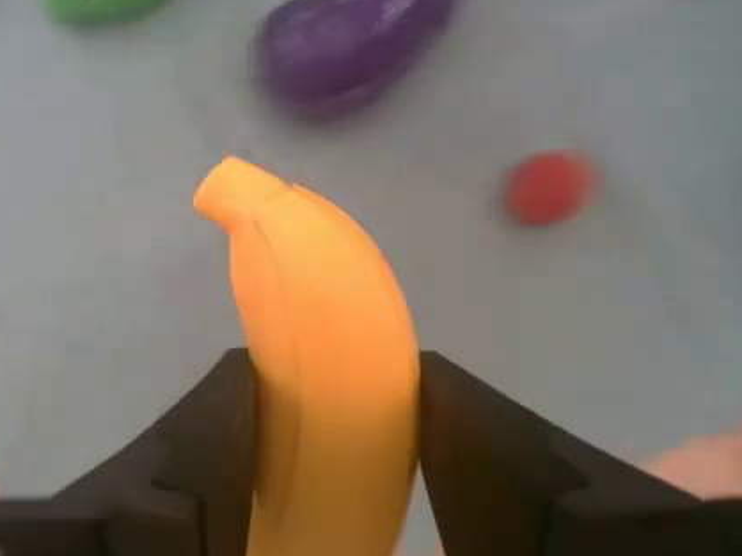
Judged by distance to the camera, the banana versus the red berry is closer.
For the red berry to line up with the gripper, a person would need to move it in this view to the left.
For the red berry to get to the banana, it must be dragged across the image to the left.
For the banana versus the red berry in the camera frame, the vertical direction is down.
